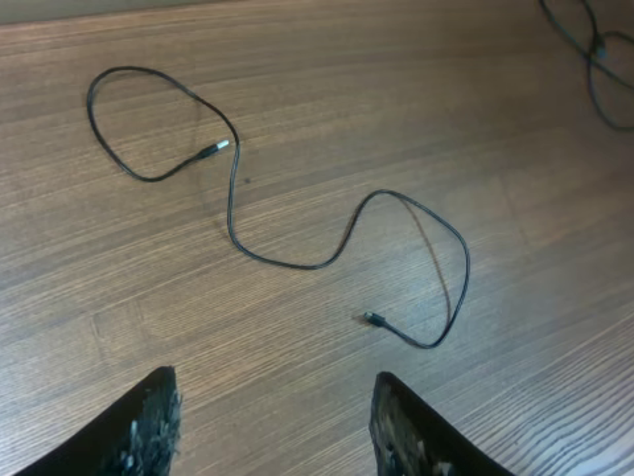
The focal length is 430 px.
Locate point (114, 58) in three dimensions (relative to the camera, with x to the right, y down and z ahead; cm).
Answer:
(-19.7, -17.4, 40.0)

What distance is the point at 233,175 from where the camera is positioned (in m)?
0.413

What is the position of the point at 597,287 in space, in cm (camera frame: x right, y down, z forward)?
(34.6, 6.2, 55.8)

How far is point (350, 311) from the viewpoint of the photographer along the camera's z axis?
422 mm

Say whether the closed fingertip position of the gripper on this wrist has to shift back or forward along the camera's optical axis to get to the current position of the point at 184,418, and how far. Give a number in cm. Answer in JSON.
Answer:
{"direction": "forward", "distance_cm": 24.5}

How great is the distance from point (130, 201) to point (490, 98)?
472 millimetres

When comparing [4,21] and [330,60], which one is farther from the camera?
[330,60]

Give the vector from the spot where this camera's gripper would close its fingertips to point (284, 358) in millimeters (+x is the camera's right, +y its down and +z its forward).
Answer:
(-21, 75, 290)

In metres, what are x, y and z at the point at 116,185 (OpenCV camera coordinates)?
(-0.179, -0.047, 0.368)

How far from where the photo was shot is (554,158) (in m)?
0.595

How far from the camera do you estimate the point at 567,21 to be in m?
0.696

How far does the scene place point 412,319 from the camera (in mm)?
446

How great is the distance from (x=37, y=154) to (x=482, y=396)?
484 mm

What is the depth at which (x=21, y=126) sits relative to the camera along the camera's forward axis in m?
0.351

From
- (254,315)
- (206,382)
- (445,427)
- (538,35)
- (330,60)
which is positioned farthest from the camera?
(538,35)

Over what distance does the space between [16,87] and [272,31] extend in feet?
0.879

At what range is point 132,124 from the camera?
1.277ft

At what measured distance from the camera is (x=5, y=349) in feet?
0.999

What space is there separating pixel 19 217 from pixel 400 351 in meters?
0.365

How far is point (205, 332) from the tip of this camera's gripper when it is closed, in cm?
28.7

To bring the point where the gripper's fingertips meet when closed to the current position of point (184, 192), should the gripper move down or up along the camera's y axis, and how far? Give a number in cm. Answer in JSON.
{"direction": "up", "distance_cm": 7.6}

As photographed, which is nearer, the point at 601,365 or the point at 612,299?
the point at 601,365

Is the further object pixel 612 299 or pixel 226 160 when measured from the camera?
pixel 612 299

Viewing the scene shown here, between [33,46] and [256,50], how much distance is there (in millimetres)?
218

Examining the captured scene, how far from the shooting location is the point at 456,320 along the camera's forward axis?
465 mm

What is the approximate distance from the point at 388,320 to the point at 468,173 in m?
0.215

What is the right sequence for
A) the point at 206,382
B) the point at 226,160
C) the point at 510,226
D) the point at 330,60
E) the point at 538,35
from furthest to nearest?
the point at 538,35, the point at 510,226, the point at 330,60, the point at 226,160, the point at 206,382
